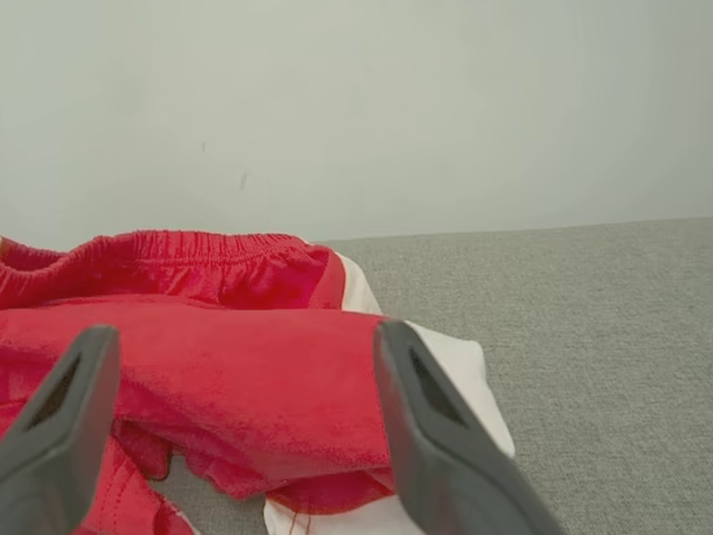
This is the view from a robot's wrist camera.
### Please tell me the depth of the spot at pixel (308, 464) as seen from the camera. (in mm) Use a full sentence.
The spot at pixel (308, 464) has a depth from the camera of 191 millimetres.

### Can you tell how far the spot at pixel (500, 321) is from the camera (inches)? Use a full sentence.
The range from the camera to the spot at pixel (500, 321) is 13.1 inches.

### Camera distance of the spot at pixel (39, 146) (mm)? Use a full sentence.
The camera is separated from the spot at pixel (39, 146) by 583 millimetres.

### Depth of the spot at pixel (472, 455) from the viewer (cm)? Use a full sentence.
The spot at pixel (472, 455) lies at roughly 8.4 centimetres from the camera.

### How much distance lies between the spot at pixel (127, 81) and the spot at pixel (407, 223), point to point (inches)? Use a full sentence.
Measured point to point, the spot at pixel (127, 81) and the spot at pixel (407, 223) are 11.1 inches apart.

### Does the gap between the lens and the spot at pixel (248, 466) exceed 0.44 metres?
No

